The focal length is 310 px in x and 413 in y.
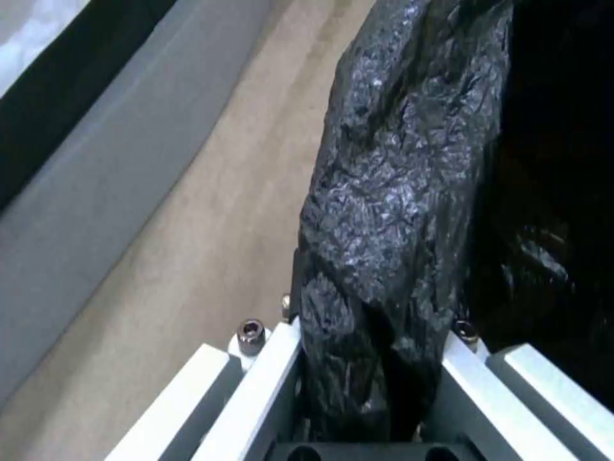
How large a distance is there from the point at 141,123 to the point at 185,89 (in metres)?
0.10

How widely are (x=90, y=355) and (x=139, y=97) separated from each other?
0.32m

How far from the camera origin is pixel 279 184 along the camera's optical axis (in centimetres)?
60.3

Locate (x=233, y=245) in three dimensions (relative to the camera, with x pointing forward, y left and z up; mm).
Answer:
(556, 134, -15)

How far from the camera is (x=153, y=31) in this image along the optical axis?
0.52 metres

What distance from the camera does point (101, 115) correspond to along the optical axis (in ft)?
1.49

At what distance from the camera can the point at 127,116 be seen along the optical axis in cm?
48.8

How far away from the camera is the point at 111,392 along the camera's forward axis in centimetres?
46.7

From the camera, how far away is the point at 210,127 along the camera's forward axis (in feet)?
2.19

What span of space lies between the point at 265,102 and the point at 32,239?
0.46m

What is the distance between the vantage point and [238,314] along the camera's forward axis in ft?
1.65

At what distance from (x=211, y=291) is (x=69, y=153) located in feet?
0.81

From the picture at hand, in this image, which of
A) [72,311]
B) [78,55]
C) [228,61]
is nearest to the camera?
[78,55]

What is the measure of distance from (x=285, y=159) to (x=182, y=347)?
320mm

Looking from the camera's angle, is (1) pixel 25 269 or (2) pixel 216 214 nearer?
(1) pixel 25 269

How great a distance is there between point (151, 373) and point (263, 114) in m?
0.44

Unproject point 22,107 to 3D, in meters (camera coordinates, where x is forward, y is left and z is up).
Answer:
(0.357, 0.331, 0.110)

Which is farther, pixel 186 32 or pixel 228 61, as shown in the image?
pixel 228 61

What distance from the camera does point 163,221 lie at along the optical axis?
1.926 feet

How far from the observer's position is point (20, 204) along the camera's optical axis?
391 mm

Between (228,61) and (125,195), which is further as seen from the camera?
(228,61)

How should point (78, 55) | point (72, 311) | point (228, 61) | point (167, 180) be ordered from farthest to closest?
point (228, 61), point (167, 180), point (72, 311), point (78, 55)

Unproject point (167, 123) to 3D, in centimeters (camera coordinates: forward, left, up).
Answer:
(56.3, 25.6, 15.0)
